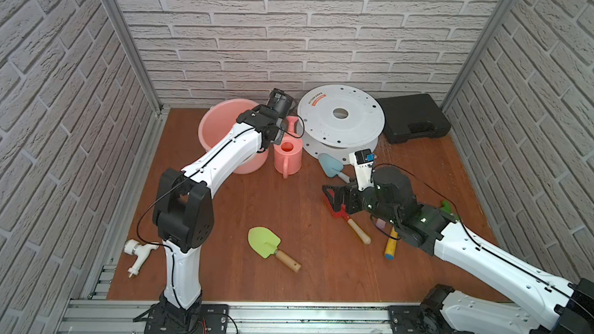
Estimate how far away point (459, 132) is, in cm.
117.0
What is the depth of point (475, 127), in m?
1.066
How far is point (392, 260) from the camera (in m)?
0.851
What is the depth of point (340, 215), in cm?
93.7
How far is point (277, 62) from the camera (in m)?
1.103
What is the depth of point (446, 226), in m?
0.549
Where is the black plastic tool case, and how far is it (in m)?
(409, 116), 1.110 m
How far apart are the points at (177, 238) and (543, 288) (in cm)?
56.8
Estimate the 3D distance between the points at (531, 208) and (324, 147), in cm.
61.4
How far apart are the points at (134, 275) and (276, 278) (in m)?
0.383
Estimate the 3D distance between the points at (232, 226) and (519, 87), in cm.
93.5
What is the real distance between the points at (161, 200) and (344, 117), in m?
0.717
